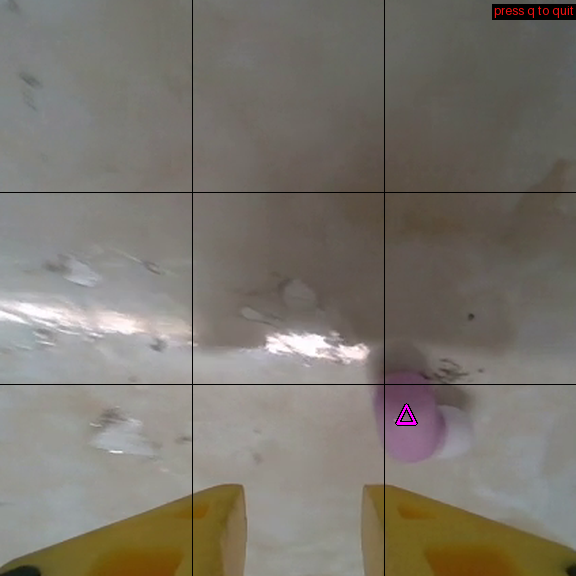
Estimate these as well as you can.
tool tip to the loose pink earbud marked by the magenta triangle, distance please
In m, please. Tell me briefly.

Close to 0.03 metres.

